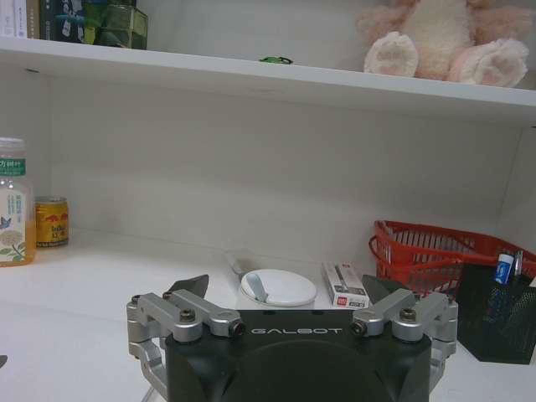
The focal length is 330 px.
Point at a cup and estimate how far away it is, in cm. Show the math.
Location: (289, 296)
Edges: (238, 289), (316, 289)
Size in the image = 316 − 238 = 78 px
Physical size ≈ 8.5 cm
Distance from the camera = focal length × physical size ÷ size in the image = 330 × 8.5 ÷ 78 = 36.0 cm
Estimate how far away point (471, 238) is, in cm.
65.3
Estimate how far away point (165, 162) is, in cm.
70.2
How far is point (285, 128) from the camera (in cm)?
66.2
